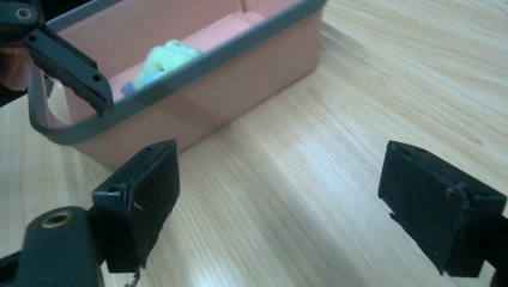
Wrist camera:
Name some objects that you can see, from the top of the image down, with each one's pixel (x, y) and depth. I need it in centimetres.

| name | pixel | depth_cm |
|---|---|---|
| pink storage box | [253, 49] | 21.1 |
| green plush toy | [165, 59] | 25.8 |

